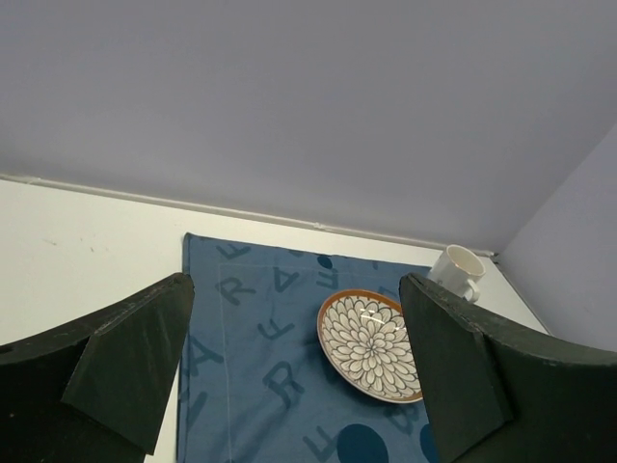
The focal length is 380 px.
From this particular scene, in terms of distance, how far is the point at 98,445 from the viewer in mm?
85

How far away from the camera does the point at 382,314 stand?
65.2 centimetres

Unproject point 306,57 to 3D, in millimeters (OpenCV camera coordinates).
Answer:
(-8, -290, 606)

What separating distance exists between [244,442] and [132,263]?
30.7cm

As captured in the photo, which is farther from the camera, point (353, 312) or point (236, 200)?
point (236, 200)

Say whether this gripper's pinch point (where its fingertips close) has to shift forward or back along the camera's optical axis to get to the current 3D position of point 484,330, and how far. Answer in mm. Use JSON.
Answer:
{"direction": "back", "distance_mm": 65}

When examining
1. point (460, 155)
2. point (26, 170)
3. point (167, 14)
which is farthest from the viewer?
point (460, 155)

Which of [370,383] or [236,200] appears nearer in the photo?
[370,383]

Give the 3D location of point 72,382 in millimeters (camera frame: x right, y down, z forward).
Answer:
(-49, 30, 76)

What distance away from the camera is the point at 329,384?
0.527m

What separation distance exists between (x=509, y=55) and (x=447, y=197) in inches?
12.21

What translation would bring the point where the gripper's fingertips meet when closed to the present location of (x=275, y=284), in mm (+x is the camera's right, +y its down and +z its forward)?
(-55, 63, 488)

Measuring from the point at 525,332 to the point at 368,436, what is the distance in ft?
1.541

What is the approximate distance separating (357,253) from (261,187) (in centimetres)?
24.0

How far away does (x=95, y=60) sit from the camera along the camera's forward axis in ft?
1.807

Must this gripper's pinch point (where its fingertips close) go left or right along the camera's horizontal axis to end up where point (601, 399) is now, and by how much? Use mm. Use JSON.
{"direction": "right", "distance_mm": 45}

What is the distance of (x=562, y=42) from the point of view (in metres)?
0.669

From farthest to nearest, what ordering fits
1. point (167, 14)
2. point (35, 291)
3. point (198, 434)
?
1. point (167, 14)
2. point (35, 291)
3. point (198, 434)

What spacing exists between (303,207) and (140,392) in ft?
2.332

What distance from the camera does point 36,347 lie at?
0.076m

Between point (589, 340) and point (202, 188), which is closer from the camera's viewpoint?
point (202, 188)

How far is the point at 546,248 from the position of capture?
921mm

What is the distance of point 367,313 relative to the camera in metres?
0.647

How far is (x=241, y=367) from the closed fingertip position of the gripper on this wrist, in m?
0.392

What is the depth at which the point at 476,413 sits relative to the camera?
8.4 cm

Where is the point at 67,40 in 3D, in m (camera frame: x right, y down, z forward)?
(-0.344, -0.279, 0.528)

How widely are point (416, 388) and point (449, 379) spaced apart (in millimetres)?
504
